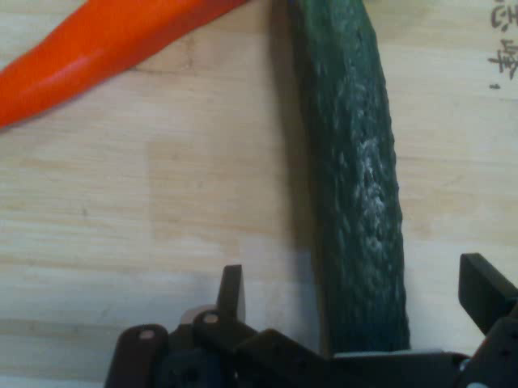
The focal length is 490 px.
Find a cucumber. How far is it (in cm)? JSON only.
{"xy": [344, 100], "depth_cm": 20.3}
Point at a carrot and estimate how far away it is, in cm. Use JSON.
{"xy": [108, 35], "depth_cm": 21.5}
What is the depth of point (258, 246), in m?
0.233
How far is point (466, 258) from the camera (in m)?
0.168
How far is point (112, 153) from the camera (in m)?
0.235
